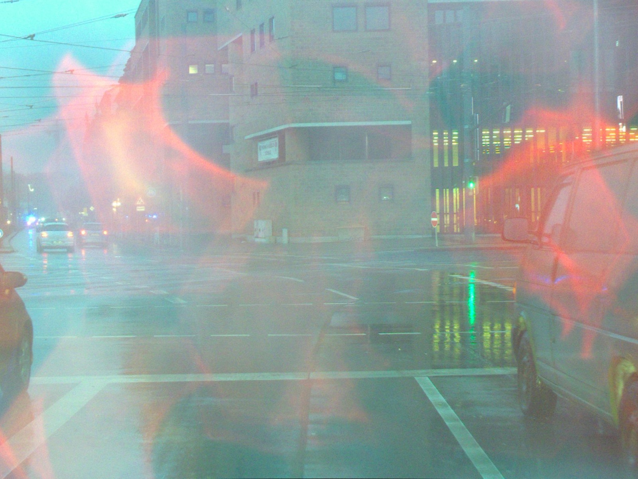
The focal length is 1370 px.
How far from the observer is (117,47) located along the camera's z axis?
19455 mm

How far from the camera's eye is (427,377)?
12.6m

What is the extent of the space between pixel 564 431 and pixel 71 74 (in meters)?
14.4

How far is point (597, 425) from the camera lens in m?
6.26

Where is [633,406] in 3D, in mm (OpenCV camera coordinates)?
(1631, 861, 7085)

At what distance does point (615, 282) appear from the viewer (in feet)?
23.2

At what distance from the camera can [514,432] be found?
6.29 metres

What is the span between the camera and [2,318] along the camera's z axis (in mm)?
8478

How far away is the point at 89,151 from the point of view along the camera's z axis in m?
19.6

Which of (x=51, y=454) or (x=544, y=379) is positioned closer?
(x=544, y=379)

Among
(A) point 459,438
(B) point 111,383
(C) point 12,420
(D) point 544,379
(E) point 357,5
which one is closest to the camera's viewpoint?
(D) point 544,379

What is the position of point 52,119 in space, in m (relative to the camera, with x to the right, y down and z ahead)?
(-3.79, -1.70, 19.47)

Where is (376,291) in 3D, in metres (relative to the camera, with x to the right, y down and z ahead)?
(3.15, 2.83, 75.38)

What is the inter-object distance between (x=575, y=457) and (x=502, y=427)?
0.36m

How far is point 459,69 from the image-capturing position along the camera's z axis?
74748 mm

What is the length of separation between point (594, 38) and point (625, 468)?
150ft

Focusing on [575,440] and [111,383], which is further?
[111,383]

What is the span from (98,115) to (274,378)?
8043 mm

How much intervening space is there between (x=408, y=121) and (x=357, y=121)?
2821mm

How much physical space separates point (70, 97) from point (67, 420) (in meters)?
10.2

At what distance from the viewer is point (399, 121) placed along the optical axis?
75.0 m

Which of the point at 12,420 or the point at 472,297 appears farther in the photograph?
the point at 12,420

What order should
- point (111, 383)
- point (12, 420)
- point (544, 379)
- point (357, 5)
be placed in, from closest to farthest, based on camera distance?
point (544, 379)
point (12, 420)
point (111, 383)
point (357, 5)
